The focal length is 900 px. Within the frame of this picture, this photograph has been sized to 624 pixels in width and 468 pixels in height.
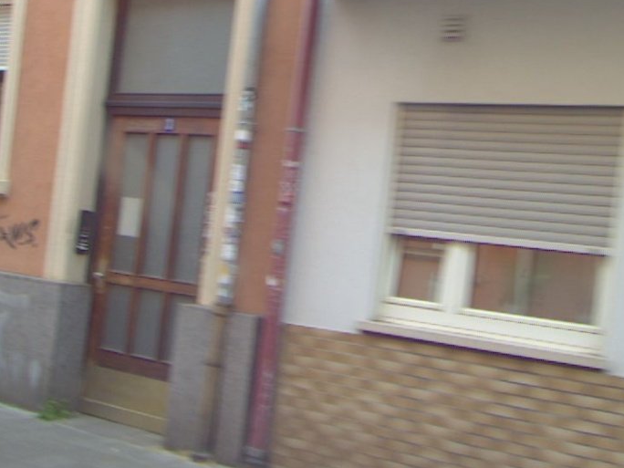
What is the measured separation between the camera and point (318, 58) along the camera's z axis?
620cm

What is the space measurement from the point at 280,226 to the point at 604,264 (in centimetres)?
210

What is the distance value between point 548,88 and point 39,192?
14.1 feet

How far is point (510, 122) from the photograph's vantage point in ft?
18.0

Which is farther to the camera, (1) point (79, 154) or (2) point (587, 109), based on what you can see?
(1) point (79, 154)

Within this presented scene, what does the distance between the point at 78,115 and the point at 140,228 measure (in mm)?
1025

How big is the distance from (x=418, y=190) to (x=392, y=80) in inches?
28.0

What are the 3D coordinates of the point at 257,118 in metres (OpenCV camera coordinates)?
(-0.38, -0.78, 6.36)

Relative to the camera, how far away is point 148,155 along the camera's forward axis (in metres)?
7.23

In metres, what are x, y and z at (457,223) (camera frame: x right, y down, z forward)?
(0.90, -0.06, 5.57)

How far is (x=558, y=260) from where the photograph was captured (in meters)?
5.48

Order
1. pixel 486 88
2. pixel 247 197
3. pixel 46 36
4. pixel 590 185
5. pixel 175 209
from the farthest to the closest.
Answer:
pixel 46 36 > pixel 175 209 > pixel 247 197 > pixel 486 88 > pixel 590 185

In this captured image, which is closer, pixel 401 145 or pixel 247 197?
pixel 401 145

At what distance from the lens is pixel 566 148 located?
5270 millimetres

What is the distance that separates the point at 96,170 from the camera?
7.44 m

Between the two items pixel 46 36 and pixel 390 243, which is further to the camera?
pixel 46 36

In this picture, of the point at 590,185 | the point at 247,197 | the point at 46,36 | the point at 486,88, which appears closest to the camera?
the point at 590,185

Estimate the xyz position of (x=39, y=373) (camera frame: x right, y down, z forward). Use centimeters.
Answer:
(-214, 106, 706)

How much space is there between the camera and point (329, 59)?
6.15 metres

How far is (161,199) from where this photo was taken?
7407 mm

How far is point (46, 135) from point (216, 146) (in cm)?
164

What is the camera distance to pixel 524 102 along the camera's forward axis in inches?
211

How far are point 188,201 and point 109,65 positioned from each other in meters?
1.43
